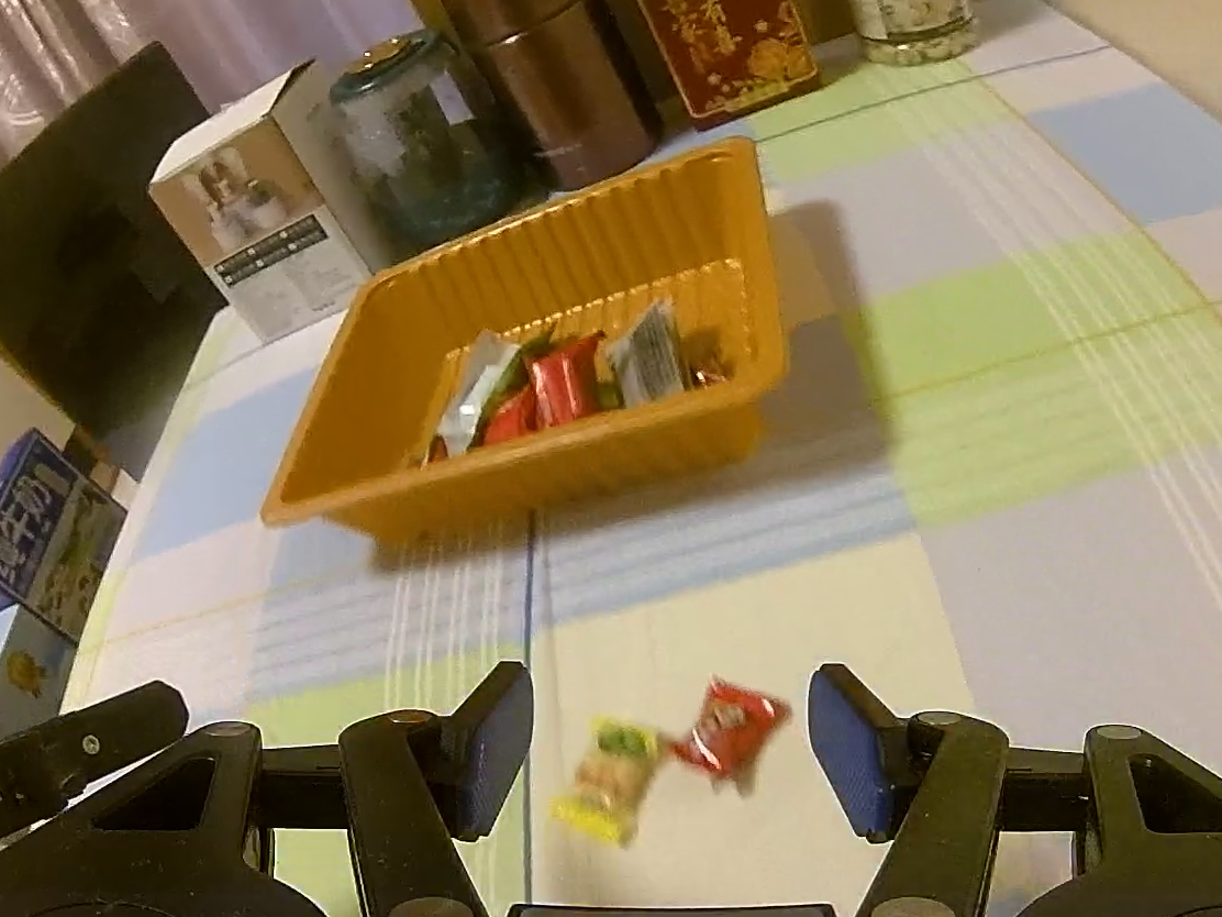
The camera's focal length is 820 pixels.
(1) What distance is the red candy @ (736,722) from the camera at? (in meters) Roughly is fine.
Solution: 0.28 meters or so.
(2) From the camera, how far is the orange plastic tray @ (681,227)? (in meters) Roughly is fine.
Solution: I'd estimate 0.47 meters.
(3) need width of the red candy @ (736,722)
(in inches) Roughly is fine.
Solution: About 1 inch.
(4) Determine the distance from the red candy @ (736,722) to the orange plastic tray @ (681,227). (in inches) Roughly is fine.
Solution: About 12 inches.
